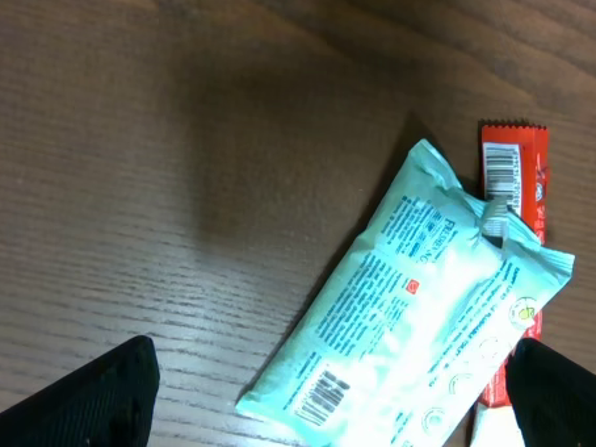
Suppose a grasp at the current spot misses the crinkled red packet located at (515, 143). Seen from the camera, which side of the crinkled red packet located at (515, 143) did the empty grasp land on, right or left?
left
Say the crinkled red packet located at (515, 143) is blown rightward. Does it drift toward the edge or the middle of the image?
the edge
